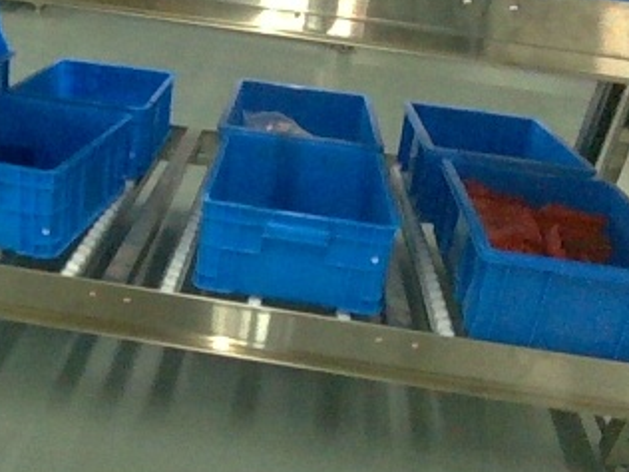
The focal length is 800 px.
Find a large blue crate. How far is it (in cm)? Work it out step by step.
Pixel: (301, 228)
Edge pixels: (204, 206), (395, 235)
Apparent span = sqrt((395 - 204)^2 + (235 - 206)^2) = 193 px
Physical span ≈ 30.8 cm
Distance from the camera = focal length * physical span / apparent span = 800 * 30.8 / 193 = 127.7 cm
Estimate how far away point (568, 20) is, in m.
1.01
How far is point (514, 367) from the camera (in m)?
1.29
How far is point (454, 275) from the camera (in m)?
1.45
